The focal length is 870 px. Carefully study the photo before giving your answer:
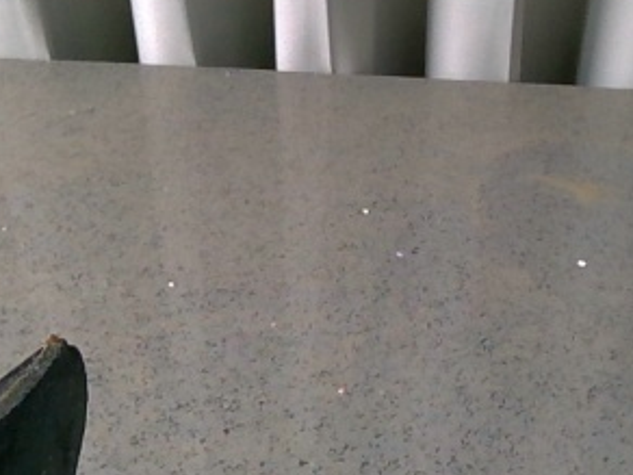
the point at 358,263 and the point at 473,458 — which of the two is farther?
the point at 358,263

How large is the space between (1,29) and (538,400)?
0.564m

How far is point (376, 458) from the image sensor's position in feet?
1.302

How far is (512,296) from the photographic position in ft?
1.616

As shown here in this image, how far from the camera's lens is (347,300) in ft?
1.608

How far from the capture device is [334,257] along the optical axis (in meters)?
0.526

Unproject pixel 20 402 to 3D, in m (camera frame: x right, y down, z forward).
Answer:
(-0.029, 0.016, 0.087)

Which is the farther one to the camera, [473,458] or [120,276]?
[120,276]

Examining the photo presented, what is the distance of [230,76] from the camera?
74.8cm

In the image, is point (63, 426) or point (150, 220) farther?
point (150, 220)

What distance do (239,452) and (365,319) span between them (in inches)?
4.35

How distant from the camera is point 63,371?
0.096 m

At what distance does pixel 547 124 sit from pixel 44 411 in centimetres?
62.6

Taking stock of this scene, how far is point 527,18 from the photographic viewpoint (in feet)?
2.259

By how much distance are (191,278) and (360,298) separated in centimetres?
10.0

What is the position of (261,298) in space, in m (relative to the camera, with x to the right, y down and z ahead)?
(-0.031, 0.034, 0.493)

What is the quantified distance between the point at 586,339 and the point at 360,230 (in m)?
0.157

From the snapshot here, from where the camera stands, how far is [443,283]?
1.649ft

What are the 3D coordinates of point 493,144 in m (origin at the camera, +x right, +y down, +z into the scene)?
(0.134, -0.071, 0.647)

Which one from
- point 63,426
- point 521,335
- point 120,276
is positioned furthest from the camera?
point 120,276

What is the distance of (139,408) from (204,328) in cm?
6.3

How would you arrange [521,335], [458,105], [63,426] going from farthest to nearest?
[458,105]
[521,335]
[63,426]

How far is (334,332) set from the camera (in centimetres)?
46.7
